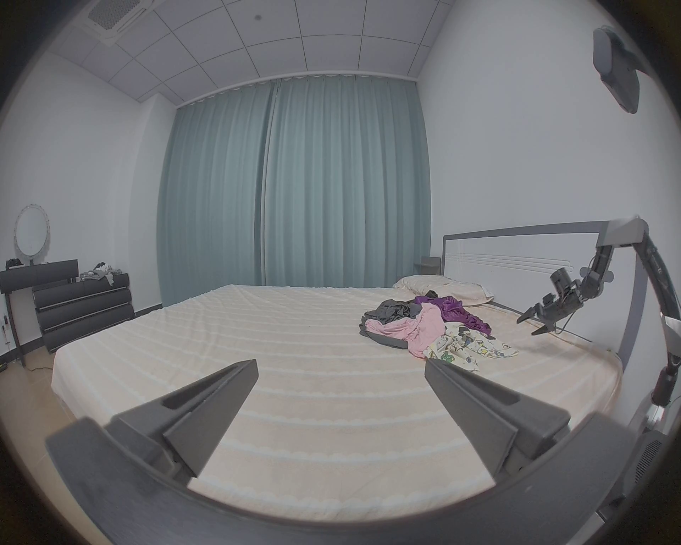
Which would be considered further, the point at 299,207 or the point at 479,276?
the point at 299,207

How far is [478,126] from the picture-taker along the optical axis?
87.6 centimetres

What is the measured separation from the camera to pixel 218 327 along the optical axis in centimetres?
66.5

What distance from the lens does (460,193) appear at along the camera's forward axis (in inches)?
48.93

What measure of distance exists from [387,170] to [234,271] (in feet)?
6.255

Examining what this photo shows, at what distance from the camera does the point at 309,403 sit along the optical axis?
0.330 metres

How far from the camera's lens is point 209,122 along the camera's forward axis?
5.253 ft

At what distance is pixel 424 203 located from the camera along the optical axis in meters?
1.780

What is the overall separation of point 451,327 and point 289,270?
1.557 meters

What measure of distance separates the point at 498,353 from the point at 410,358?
305mm

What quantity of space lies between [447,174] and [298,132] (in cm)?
155.5

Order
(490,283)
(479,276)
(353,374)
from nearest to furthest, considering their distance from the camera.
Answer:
(353,374) < (490,283) < (479,276)

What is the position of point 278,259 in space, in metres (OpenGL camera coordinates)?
(-0.616, 0.135, -1.805)

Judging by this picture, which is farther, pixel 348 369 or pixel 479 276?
pixel 479 276

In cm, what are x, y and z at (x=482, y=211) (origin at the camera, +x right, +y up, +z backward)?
(96.0, 41.0, -100.1)

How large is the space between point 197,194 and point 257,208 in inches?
32.86

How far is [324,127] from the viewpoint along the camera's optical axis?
165.5 centimetres

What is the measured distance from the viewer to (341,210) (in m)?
1.758

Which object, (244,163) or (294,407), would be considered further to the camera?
(244,163)

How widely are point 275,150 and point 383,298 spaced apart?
1.817 m

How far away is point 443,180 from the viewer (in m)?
1.473

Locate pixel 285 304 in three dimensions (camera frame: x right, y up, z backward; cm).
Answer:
(-31.2, -18.8, -103.4)

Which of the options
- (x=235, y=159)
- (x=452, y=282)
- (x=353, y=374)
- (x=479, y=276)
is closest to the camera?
(x=353, y=374)
